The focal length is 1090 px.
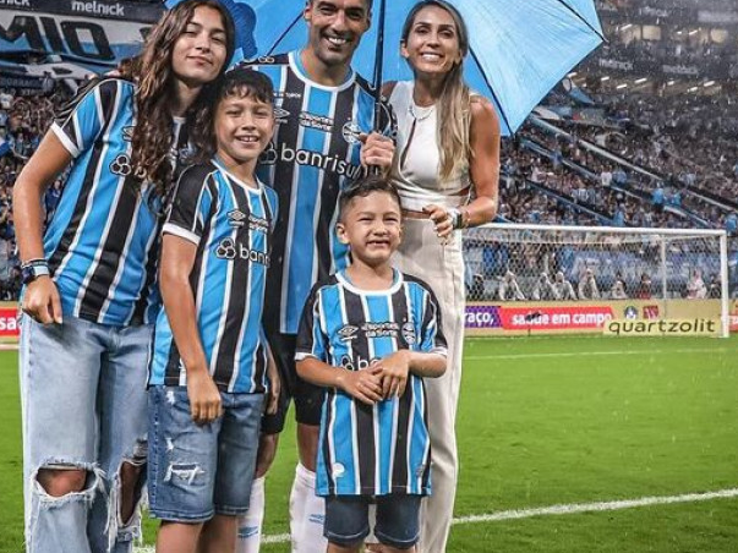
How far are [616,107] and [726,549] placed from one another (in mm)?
40291

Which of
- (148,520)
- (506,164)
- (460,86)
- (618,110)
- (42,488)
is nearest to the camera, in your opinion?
(42,488)

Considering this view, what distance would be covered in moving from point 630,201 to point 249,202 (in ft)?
116

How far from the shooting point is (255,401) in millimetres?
3767

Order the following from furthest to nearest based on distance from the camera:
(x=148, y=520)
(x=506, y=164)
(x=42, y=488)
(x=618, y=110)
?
1. (x=618, y=110)
2. (x=506, y=164)
3. (x=148, y=520)
4. (x=42, y=488)

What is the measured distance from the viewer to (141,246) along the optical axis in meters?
3.77

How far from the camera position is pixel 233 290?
3.71 meters

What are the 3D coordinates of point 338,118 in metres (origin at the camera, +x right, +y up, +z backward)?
(-0.12, 0.62, -4.25)

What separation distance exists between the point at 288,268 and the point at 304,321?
0.28 metres

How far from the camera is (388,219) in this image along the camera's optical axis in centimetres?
397

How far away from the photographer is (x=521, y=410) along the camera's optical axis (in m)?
11.6

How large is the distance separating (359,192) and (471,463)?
16.4 ft

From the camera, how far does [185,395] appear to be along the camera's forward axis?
3.59 m

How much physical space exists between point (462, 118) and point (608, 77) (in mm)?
44008

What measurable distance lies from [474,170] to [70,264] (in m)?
1.83

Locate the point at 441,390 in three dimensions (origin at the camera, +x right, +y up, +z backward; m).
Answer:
(0.29, -0.47, -4.64)

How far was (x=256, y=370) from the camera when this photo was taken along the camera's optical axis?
3761 millimetres

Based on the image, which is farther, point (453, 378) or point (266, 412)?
point (453, 378)

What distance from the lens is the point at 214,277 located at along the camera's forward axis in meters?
3.68

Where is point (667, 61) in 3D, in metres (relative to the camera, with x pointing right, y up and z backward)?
(12.77, 9.28, -47.87)

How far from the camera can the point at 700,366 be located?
1681 centimetres

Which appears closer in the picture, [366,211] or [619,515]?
[366,211]
